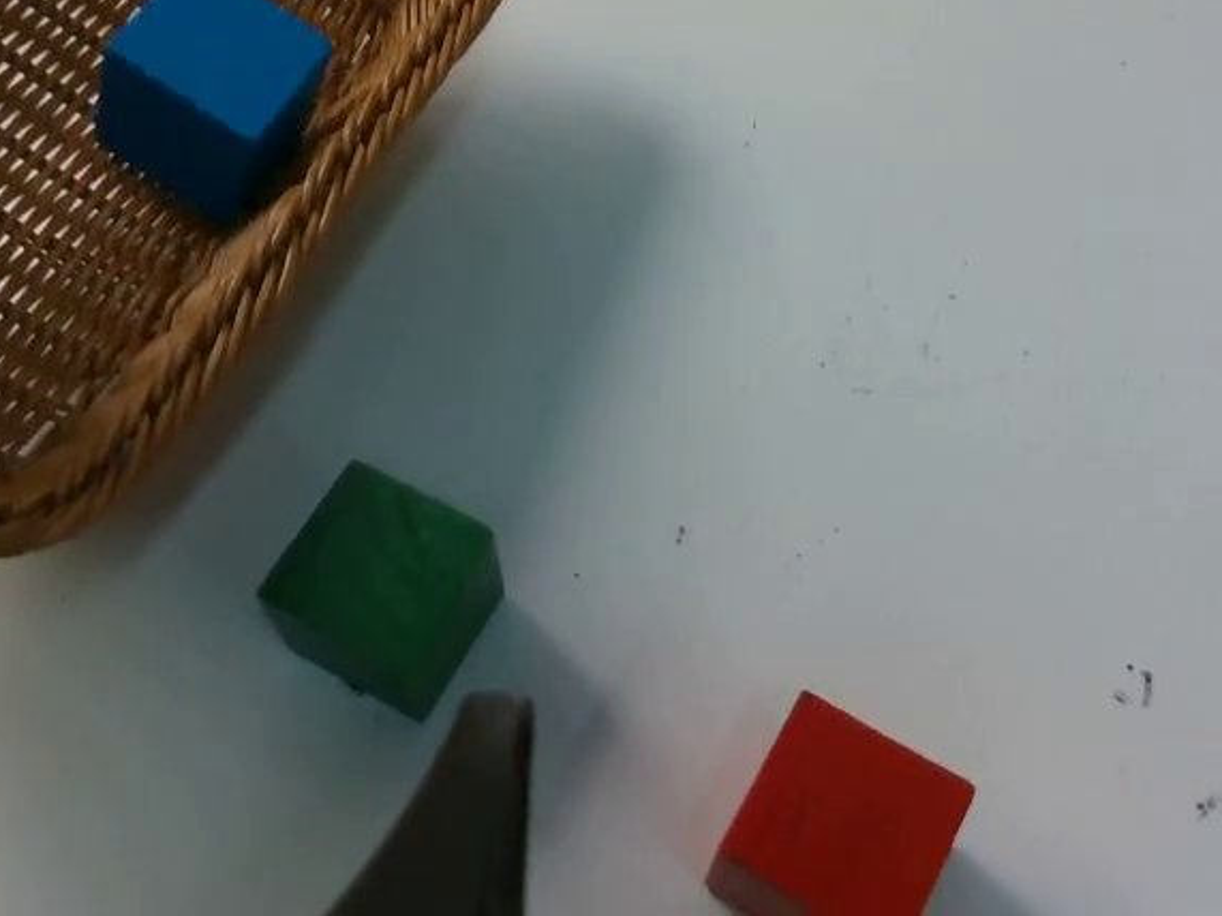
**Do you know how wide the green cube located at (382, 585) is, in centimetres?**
6.4 cm

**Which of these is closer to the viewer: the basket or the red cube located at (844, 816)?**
The red cube

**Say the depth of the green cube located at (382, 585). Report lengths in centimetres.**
36.1 cm

